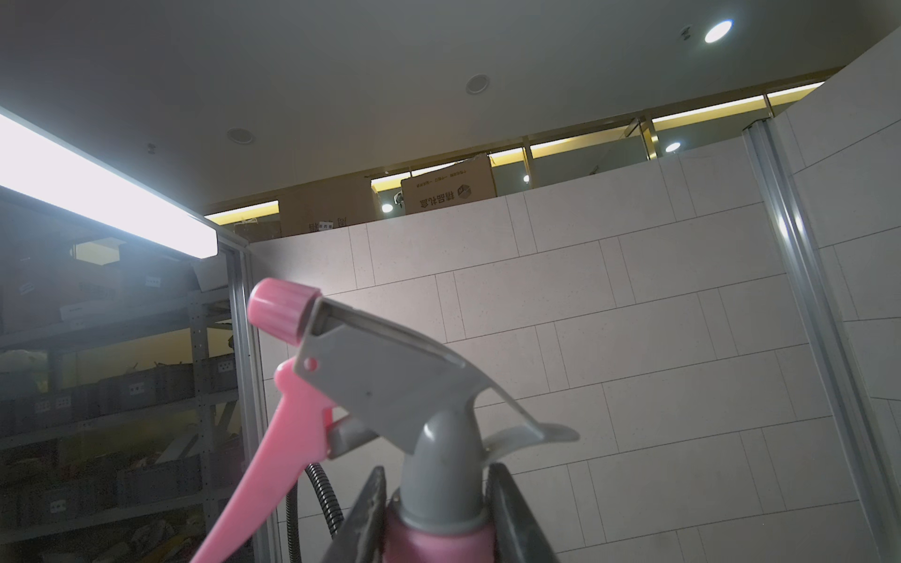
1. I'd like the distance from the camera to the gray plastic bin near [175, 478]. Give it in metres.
1.658 metres
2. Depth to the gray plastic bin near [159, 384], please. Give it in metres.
1.685 metres
